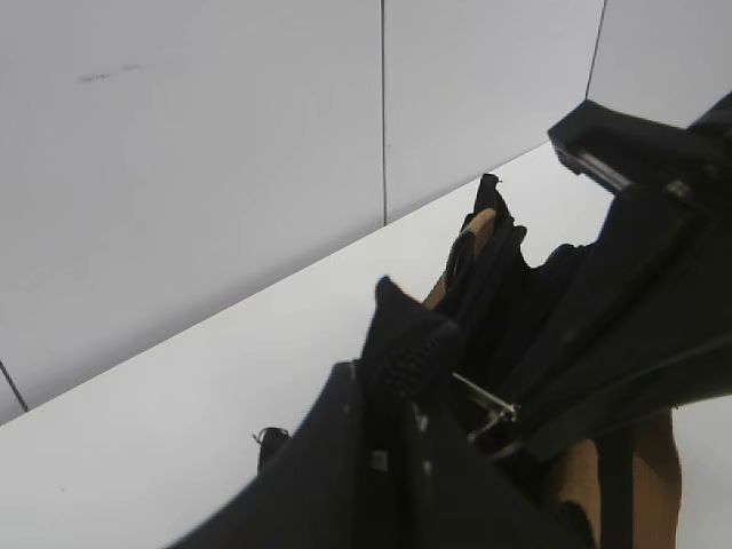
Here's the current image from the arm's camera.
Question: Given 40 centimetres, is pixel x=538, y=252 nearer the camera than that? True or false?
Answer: False

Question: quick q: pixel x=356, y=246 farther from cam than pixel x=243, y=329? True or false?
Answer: True

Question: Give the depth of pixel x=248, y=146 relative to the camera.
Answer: Approx. 43.8 centimetres

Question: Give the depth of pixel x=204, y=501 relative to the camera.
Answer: Approx. 33.0 centimetres

